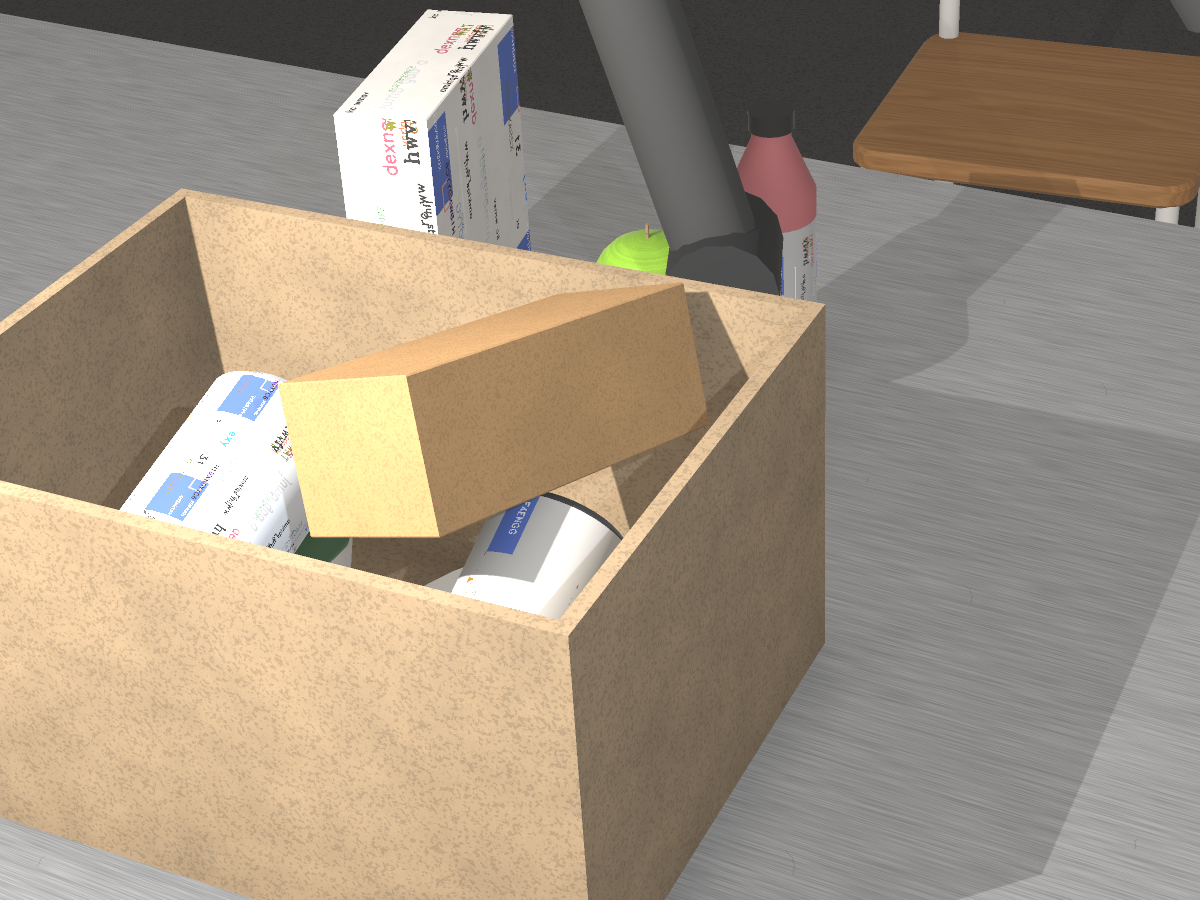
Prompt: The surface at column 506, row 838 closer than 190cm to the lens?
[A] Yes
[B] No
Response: A

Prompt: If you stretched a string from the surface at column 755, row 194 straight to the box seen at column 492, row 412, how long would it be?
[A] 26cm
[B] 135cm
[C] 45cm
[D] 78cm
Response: C

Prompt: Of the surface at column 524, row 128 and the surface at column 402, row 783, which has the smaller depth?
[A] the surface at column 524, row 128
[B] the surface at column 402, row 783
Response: B

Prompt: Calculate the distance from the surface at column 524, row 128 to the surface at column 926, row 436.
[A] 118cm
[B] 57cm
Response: B

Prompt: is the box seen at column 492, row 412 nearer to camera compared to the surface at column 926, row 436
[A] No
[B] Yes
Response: B

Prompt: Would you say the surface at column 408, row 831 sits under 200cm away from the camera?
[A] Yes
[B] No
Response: A

